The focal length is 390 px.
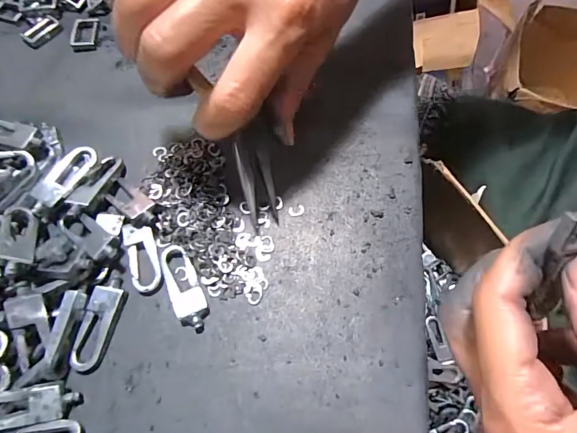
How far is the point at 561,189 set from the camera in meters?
0.326

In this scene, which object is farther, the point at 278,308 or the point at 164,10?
the point at 278,308

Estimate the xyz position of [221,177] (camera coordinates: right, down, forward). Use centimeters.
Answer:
(-3.7, -2.2, 21.8)

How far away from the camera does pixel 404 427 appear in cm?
16.6

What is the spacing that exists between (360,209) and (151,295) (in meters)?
0.115

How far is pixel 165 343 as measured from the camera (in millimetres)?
184

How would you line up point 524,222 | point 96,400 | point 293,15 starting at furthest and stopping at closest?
point 524,222
point 96,400
point 293,15

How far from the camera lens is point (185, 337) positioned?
184mm

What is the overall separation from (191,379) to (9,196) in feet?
0.435

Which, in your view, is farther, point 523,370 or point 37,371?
point 37,371

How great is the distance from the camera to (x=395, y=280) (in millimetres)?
192

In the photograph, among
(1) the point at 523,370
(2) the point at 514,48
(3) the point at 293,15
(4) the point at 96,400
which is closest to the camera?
(1) the point at 523,370

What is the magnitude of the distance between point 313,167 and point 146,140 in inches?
3.94

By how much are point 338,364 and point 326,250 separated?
55 millimetres

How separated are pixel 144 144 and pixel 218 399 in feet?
0.481

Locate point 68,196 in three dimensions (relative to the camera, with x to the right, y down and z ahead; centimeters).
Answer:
(-11.5, -1.1, 20.5)

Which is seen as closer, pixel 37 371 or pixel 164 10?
pixel 164 10

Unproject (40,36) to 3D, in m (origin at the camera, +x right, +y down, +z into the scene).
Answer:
(-0.173, -0.126, 0.273)

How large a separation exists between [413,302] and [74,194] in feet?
0.592

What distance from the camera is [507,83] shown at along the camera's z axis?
830 millimetres

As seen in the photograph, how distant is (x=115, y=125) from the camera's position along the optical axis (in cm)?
23.4

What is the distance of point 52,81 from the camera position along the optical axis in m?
0.253

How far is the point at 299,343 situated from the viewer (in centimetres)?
18.1
